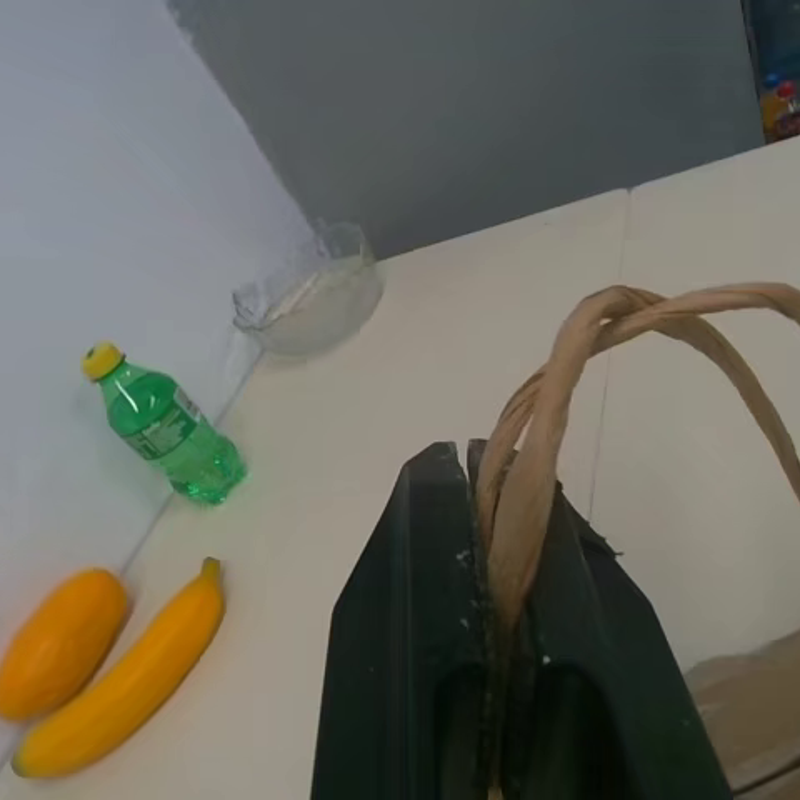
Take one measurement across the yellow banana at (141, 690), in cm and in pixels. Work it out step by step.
True size ≈ 3.9 cm
Endpoints: (115, 664), (158, 708)
Apparent size = sqrt((158 - 115)^2 + (708 - 664)^2) = 62 px
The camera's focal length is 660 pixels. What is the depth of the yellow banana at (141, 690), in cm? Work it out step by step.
Distance from the camera = focal length * true size / apparent size = 660 * 3.9 / 62 = 41.5 cm
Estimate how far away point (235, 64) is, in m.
0.722
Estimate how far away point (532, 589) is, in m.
0.062
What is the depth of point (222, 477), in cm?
55.6
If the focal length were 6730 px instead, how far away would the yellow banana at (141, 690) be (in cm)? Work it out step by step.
Distance from the camera = focal length * true size / apparent size = 6730 * 3.9 / 62 = 423.3 cm
